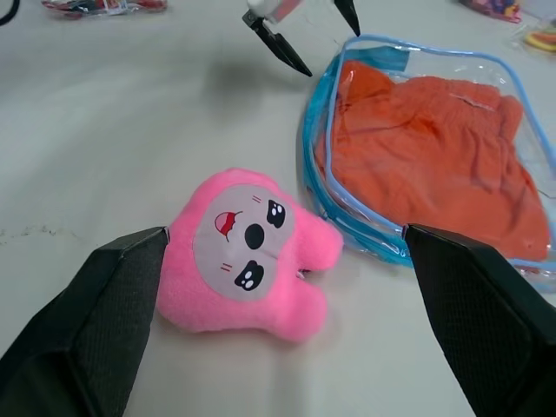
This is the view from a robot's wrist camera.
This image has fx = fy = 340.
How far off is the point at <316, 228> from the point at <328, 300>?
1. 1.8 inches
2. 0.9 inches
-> 1
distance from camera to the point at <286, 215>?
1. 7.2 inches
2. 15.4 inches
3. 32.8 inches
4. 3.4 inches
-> 1
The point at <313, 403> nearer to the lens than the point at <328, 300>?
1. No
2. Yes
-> 2
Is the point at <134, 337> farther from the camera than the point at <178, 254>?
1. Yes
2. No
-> 2
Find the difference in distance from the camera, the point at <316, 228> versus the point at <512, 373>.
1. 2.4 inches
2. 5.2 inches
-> 2
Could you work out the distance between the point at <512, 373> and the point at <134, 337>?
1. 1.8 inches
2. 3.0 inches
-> 2
